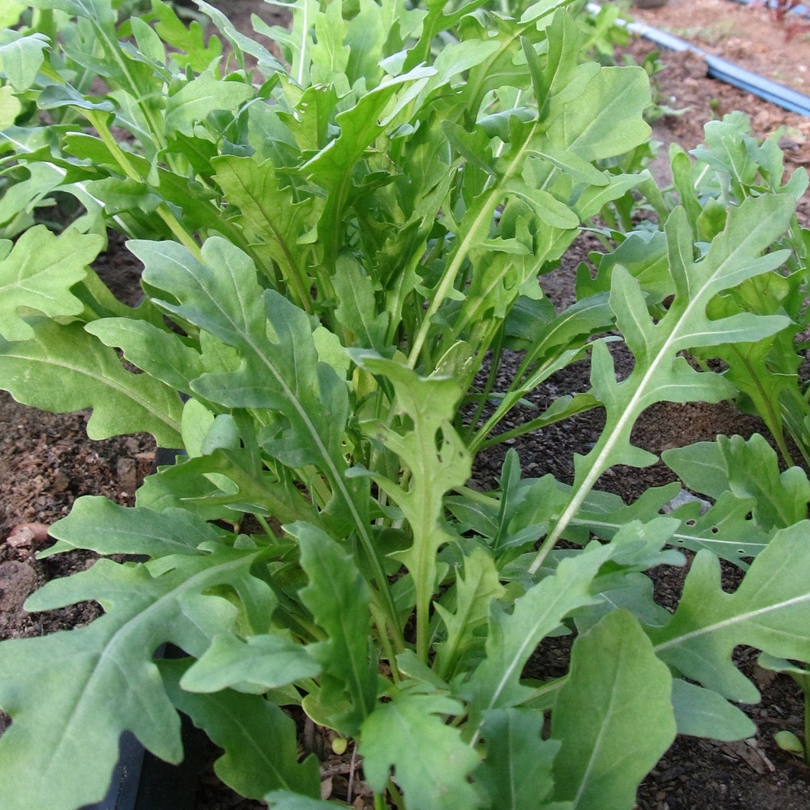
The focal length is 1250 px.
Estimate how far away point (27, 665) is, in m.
0.400
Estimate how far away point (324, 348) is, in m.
0.462
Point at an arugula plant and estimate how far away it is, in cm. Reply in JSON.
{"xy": [356, 145], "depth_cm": 46.8}
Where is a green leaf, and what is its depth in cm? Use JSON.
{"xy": [675, 333], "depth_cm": 47.0}
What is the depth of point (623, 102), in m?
0.487
